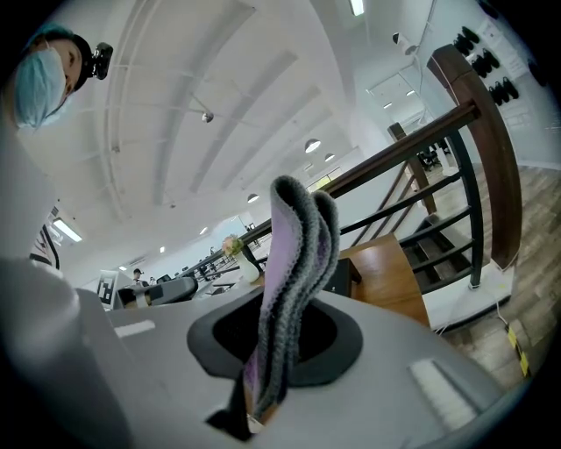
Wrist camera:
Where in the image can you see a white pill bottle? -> I don't see the white pill bottle anywhere in the frame.
What is the distance between the camera and point (236, 135)? -> 3.52 meters
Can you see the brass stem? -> no
Distance of the cloth from the lens? -> 0.07 meters
